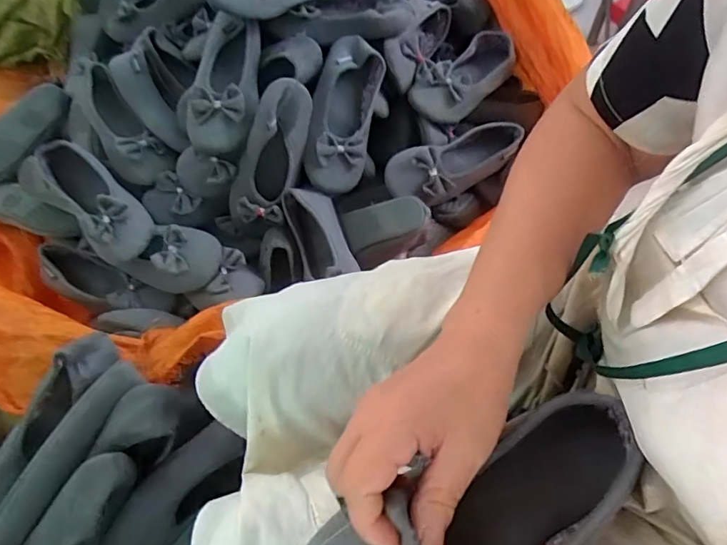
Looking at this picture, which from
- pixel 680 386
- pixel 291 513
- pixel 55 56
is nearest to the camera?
pixel 680 386

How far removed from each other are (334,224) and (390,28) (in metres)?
0.342

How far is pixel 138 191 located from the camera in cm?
77.3

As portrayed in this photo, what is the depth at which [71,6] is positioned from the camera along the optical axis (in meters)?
1.089

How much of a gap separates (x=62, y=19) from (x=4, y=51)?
0.299 m

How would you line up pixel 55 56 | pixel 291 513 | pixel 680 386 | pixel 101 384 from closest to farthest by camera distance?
pixel 680 386
pixel 291 513
pixel 101 384
pixel 55 56

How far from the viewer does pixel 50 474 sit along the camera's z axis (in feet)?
1.690

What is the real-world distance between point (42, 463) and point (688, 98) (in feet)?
2.107

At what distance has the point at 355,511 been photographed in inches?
9.70

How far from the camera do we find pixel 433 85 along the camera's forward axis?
787mm

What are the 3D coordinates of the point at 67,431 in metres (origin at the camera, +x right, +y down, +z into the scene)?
(-0.321, 0.172, 0.533)

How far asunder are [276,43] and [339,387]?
0.577 m

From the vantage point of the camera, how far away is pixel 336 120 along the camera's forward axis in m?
0.770

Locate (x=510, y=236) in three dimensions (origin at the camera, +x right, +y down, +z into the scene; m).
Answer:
(0.098, -0.024, 0.332)

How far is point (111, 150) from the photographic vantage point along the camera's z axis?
0.796 m

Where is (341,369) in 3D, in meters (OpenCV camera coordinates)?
(-0.017, 0.075, 0.384)

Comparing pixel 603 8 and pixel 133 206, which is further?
pixel 603 8

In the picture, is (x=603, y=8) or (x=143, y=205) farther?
(x=603, y=8)

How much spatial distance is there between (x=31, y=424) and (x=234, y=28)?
61.1cm

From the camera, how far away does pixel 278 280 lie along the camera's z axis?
728 millimetres

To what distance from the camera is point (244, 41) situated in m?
0.764

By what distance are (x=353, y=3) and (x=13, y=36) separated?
97.6cm
